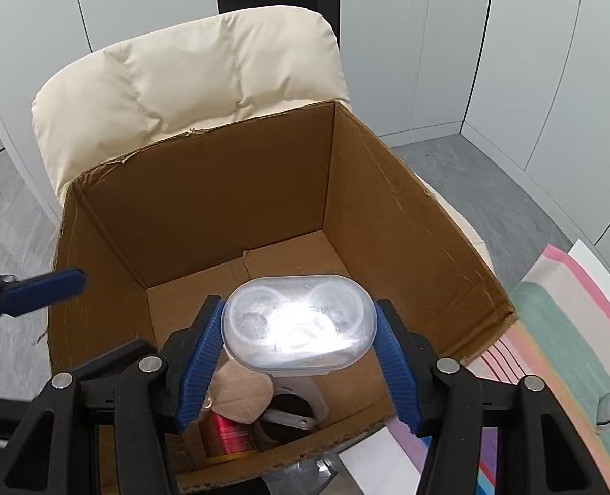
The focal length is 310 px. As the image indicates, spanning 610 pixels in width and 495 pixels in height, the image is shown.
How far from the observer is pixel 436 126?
1.32 m

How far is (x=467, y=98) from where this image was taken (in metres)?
1.25

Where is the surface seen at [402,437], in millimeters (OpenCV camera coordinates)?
(100, 196, 268)

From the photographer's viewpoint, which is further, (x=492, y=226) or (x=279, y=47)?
(x=492, y=226)

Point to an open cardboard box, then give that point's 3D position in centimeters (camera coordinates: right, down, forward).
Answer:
(203, 207), at (-11.6, -4.5, 34.3)

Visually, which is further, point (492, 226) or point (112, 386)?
point (492, 226)

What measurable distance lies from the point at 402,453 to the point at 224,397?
187 mm

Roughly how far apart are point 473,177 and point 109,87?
133.1cm

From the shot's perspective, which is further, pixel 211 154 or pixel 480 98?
pixel 480 98

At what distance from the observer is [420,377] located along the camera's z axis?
76mm

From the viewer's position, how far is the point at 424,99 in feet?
3.83

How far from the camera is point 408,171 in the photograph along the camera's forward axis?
24.4 cm

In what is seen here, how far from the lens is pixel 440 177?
1.20 metres

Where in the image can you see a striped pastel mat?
[573,360]

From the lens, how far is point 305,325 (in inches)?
4.35

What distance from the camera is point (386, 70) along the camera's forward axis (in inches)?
39.25

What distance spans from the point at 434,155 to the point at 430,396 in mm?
1417

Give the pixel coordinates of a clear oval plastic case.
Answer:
[300, 323]

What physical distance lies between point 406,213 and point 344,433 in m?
0.19

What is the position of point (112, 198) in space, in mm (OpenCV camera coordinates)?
(-197, -47, 274)
